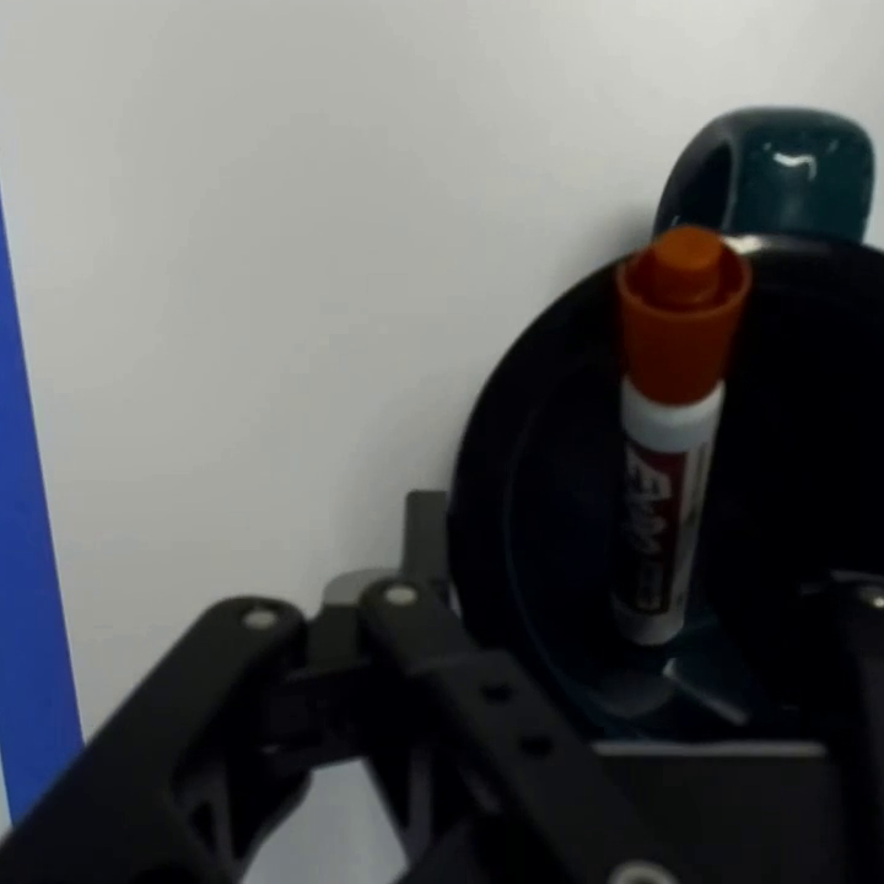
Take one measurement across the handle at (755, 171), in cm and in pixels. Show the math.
True span: about 4.2 cm
Endpoints: (673, 168), (874, 177)
Span in the image = sqrt((874 - 673)^2 + (177 - 168)^2) = 201 px
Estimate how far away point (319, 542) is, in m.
0.24
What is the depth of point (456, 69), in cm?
23.7
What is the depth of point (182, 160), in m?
0.24
